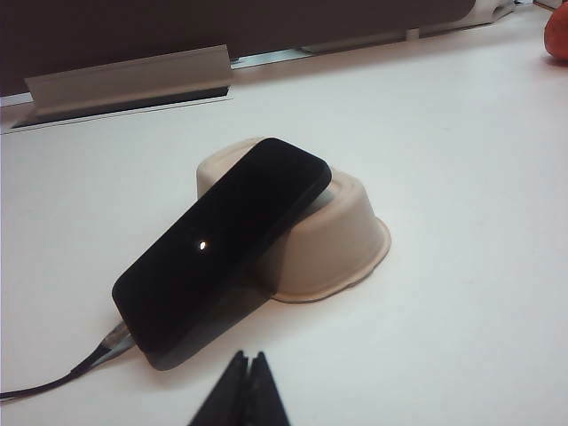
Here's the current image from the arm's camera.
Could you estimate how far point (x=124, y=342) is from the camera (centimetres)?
26.8cm.

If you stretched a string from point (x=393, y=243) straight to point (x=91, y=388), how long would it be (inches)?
8.8in.

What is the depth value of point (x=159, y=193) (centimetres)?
42.3cm.

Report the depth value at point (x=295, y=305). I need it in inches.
10.7in.

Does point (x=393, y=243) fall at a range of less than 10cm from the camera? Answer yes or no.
No.

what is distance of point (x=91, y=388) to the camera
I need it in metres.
0.245m.

